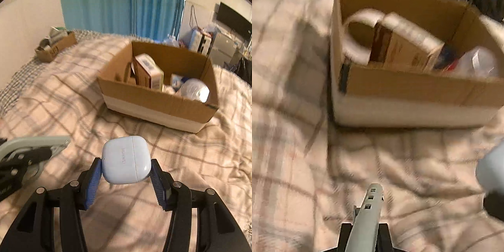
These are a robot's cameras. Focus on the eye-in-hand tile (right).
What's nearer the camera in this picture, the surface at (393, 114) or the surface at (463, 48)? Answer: The surface at (393, 114).
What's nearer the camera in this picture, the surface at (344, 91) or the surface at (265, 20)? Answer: The surface at (344, 91).
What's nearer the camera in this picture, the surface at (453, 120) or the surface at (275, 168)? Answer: The surface at (275, 168).
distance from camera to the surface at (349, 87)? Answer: 8.7 inches.
